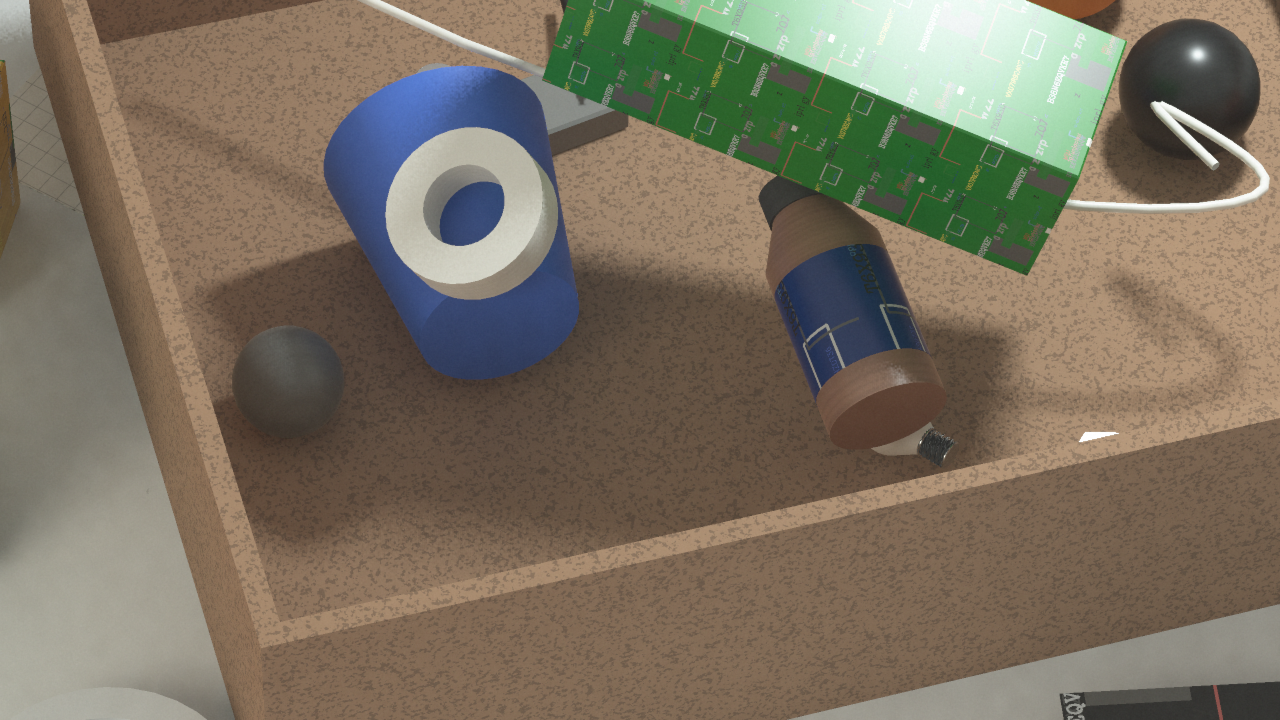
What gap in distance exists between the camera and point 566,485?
5.934 ft

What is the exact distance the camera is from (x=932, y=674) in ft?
5.753

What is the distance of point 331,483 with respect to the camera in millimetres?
1806

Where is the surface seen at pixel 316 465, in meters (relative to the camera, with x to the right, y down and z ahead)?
(-0.123, 0.040, 1.811)

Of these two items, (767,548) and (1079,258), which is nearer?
(767,548)

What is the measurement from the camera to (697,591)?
5.466 ft

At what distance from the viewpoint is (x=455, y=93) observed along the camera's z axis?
181.5 cm

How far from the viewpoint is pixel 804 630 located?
1.705 meters

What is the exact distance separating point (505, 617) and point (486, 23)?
38.7cm

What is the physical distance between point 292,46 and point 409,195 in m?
0.195

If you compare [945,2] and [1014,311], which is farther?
[1014,311]

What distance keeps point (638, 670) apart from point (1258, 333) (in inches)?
12.67

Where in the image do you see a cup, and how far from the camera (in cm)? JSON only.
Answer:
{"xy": [465, 218], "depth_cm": 178.6}

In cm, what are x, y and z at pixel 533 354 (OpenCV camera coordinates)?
(-4.1, -0.2, 181.9)

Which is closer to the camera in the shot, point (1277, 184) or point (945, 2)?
point (945, 2)

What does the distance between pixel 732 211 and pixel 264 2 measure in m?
0.217

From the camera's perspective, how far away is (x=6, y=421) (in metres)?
1.823

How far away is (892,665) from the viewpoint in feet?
5.711
